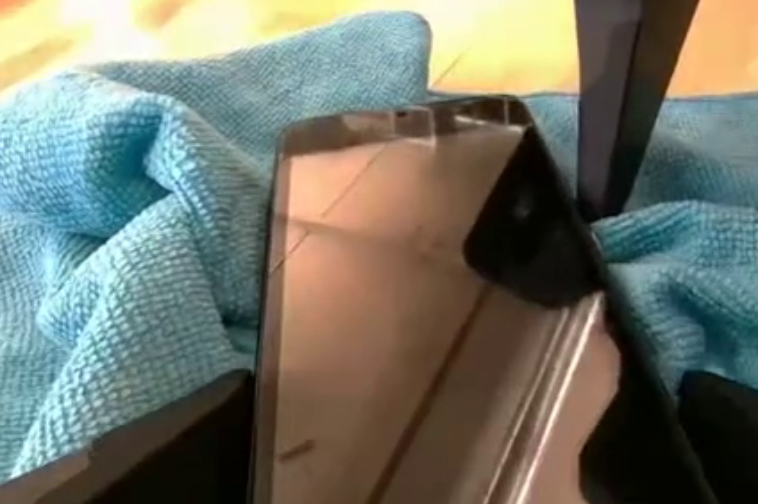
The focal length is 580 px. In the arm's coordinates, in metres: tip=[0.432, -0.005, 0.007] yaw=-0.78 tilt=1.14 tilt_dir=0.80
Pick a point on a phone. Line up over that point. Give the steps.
Phone: at (417, 342)
Going straight down, the gripper lands at: (475, 395)
Gap right in the image ≈ -0.011 m
Gap up in the image ≈ 0.006 m
Image right, in the arm's axes = (cos(yaw), sin(yaw)) = (cos(-0.78), sin(-0.78)) = (0.711, -0.703)
Image up, in the arm's axes = (-sin(yaw), cos(yaw)) = (0.703, 0.711)
Move = gap right · image right + gap up · image up = -0.011 · (0.711, -0.703) + 0.006 · (0.703, 0.711) = (-0.004, 0.012) m
New position = tip + move = (0.432, -0.005) + (-0.004, 0.012) = (0.428, 0.007) m
Distance to move = √((-0.004)² + 0.012²) = 0.013 m
Lined up before moving (within 0.02 m)? 0.013 < 0.02, so yes
